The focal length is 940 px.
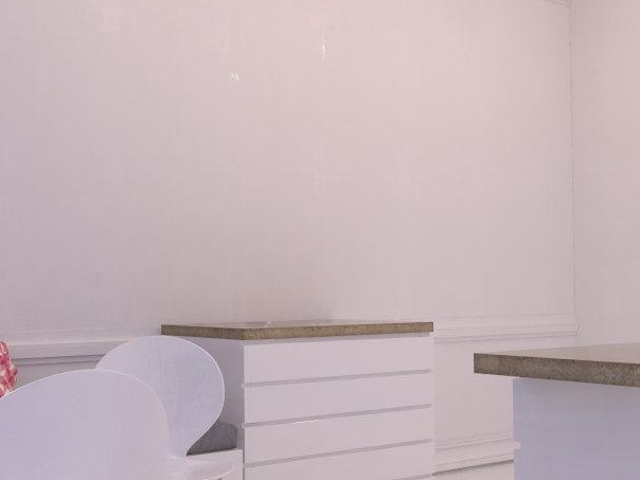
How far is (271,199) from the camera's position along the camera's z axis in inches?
181

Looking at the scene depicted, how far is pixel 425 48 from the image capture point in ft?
17.5

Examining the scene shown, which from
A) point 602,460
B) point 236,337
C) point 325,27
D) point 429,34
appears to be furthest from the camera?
point 429,34

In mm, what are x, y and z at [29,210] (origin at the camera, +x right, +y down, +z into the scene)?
(-1203, -124, 3821)

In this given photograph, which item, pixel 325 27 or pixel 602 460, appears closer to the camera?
pixel 602 460

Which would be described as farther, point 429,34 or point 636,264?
point 636,264

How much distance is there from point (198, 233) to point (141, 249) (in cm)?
31

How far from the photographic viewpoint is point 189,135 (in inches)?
170

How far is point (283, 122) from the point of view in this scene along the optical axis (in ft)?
15.3

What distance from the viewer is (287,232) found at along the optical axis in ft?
15.3

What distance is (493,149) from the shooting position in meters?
5.64

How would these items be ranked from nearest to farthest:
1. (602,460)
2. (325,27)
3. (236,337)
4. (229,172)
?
1. (602,460)
2. (236,337)
3. (229,172)
4. (325,27)

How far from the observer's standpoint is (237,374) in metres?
3.65

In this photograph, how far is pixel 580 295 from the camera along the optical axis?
19.8ft

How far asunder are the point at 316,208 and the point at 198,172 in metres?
0.71

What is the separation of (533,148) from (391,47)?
126cm

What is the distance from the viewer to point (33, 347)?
12.4 feet

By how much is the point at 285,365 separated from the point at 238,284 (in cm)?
81

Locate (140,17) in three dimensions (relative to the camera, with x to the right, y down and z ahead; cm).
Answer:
(-81, -100, 420)

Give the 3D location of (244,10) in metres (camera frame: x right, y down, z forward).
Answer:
(-0.37, -1.11, 4.56)

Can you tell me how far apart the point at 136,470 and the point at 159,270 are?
2426mm

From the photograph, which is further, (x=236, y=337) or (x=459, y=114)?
(x=459, y=114)

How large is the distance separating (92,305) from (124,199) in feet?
1.61
